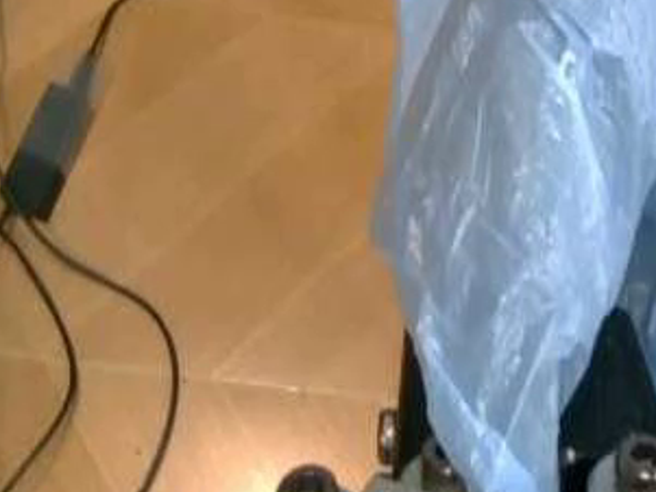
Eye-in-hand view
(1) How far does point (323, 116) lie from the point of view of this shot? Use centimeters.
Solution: About 95.7 centimeters.
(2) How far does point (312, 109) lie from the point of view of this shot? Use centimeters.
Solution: About 96.1 centimeters.
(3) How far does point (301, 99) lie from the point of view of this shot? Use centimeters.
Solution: About 96.7 centimeters.
